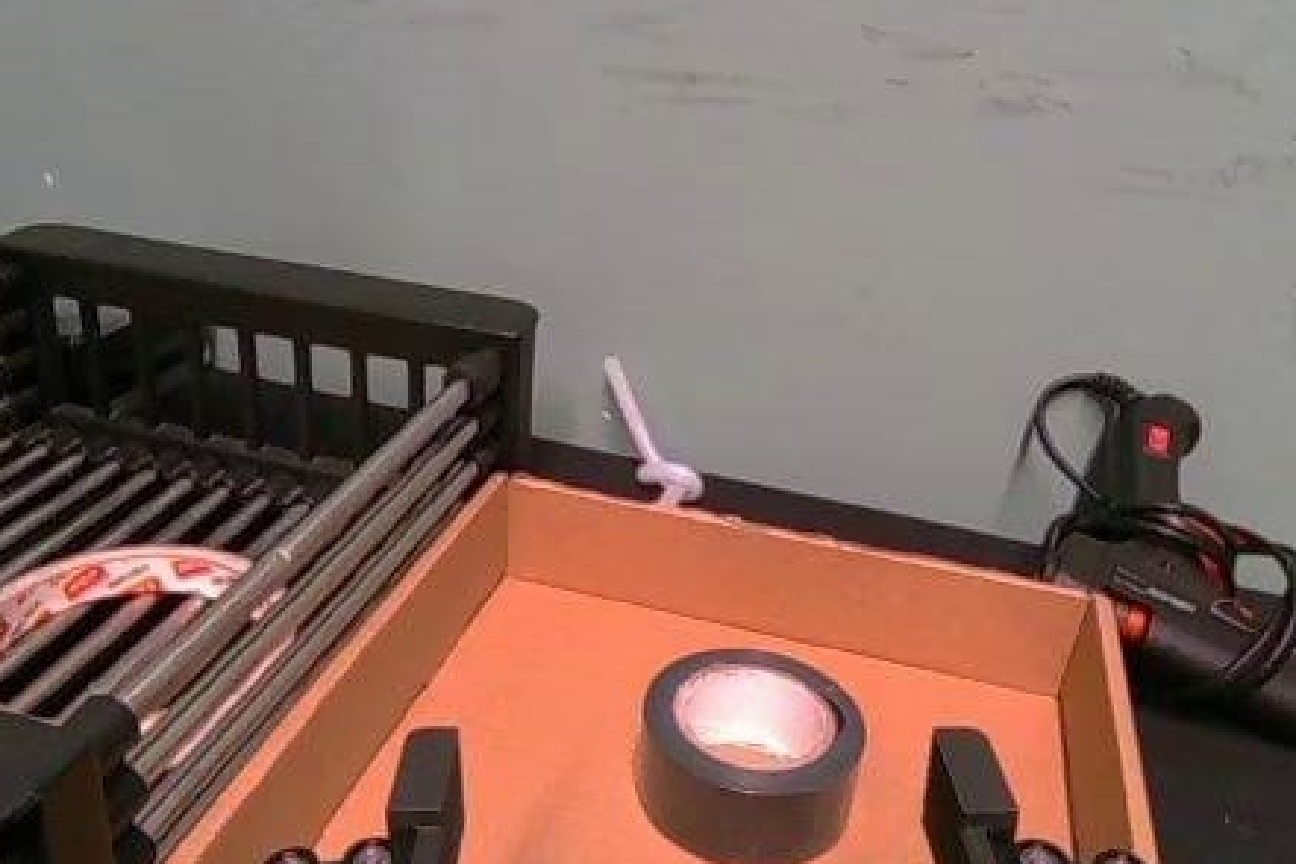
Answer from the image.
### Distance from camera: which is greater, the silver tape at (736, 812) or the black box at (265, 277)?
Between the black box at (265, 277) and the silver tape at (736, 812), the one that lies farther from the camera is the black box.

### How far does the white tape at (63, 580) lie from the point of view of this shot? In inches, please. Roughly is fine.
Looking through the camera, the white tape at (63, 580) is about 14 inches away.

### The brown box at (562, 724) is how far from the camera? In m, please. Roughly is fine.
The depth of the brown box at (562, 724) is 0.34 meters.

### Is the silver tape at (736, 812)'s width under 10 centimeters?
yes

